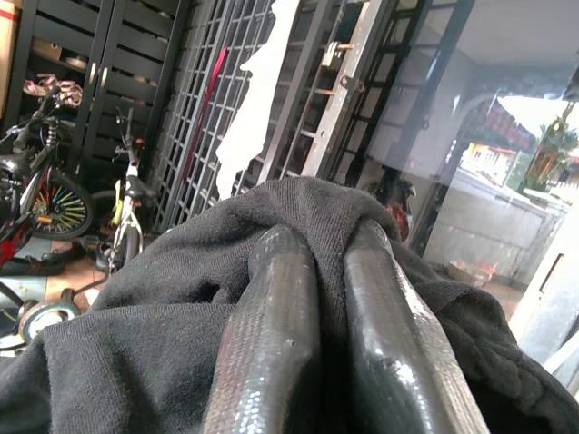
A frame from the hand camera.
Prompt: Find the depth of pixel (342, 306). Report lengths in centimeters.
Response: I'd estimate 7 centimeters.

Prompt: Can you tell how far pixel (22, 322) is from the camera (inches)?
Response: The depth is 47 inches.

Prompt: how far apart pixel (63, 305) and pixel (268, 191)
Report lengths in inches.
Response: I get 55 inches.

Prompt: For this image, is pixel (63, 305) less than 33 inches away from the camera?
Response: No

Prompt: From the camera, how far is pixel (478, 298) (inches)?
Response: Looks like 4 inches.

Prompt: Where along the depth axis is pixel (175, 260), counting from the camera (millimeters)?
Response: The camera is 116 millimeters from pixel (175, 260).

